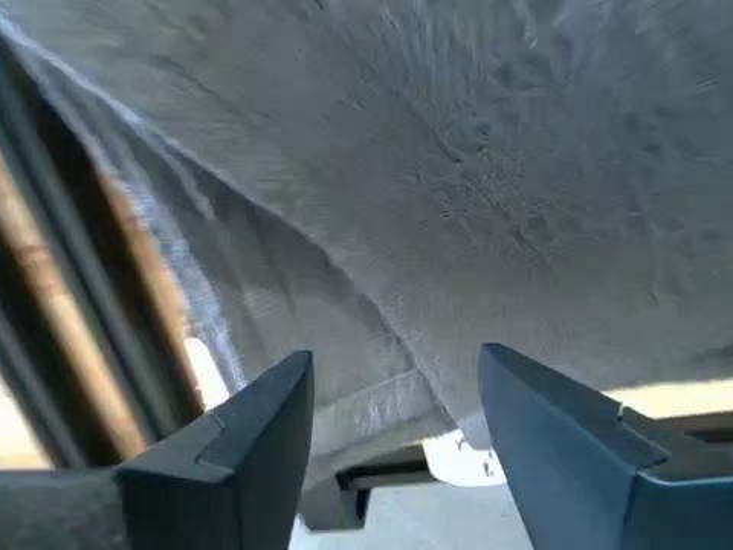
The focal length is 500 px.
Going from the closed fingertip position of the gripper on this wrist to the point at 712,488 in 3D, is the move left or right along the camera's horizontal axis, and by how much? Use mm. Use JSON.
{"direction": "right", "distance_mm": 25}

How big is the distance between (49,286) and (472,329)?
16.7 centimetres

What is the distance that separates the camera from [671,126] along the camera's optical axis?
143 mm

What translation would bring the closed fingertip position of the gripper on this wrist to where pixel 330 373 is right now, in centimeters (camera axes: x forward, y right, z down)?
(6.8, -2.1, 1.5)

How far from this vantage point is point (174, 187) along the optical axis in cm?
16.4

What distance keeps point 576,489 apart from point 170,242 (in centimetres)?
14.5

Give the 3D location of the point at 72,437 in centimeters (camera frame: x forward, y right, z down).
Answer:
(21.4, -13.0, 7.2)

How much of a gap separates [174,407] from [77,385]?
0.153 ft

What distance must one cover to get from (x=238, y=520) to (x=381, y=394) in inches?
4.92

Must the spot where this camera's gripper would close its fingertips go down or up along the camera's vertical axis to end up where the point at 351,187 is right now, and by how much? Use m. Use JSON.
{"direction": "up", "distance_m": 0.049}

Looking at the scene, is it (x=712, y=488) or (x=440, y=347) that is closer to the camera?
(x=712, y=488)

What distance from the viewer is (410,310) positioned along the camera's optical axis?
6.74 inches

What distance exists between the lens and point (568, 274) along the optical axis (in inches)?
6.49

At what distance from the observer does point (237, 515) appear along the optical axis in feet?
0.181

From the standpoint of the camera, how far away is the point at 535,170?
0.154 metres

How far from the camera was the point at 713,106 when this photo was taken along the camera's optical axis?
14.0 centimetres

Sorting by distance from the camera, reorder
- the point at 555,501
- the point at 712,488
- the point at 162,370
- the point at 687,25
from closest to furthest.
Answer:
the point at 712,488
the point at 555,501
the point at 687,25
the point at 162,370

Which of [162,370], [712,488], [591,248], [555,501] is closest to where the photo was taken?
[712,488]

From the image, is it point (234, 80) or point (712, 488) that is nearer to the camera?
point (712, 488)

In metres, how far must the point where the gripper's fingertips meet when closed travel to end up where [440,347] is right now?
0.066

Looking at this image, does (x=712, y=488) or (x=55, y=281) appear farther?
(x=55, y=281)

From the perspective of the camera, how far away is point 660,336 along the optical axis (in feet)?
0.547

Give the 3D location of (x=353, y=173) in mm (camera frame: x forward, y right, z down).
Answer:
(162, -4, -33)

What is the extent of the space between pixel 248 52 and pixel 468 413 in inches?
5.51

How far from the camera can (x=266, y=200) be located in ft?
0.535

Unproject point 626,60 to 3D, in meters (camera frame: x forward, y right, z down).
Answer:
(0.136, 0.071, -0.059)

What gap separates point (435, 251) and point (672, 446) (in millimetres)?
109
